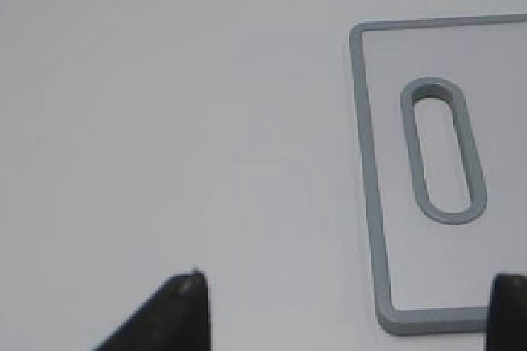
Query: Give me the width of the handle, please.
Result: around 40 mm
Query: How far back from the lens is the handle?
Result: around 472 mm
